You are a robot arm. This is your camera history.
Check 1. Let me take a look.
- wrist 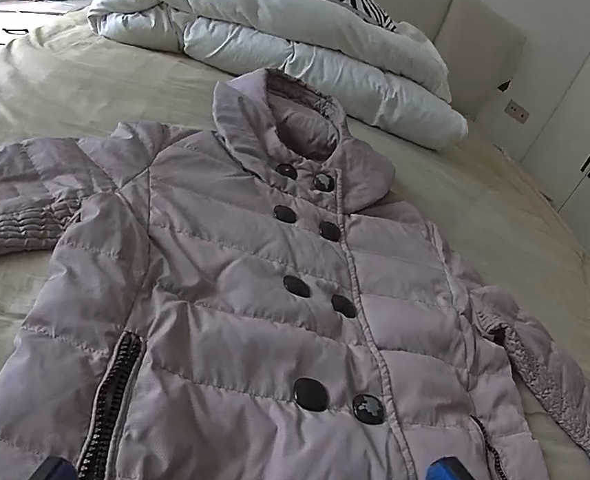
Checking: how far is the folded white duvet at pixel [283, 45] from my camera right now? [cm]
91.6 cm.
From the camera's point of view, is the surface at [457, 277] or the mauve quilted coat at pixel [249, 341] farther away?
The surface at [457, 277].
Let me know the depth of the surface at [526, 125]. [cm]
225.8 cm.
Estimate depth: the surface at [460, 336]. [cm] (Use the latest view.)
41.2 cm.
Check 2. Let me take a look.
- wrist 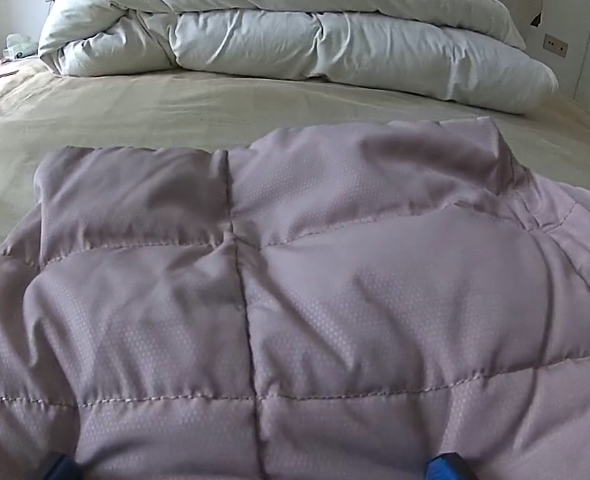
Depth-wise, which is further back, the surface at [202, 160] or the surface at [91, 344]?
The surface at [202, 160].
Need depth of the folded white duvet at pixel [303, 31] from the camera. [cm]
65.0 cm.
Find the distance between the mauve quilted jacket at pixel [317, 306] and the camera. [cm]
13.0 cm.
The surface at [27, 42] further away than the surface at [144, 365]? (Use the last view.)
Yes.
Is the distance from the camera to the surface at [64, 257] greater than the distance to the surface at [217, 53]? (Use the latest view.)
No.
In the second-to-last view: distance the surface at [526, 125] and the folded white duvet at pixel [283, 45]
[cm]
198.1 cm.
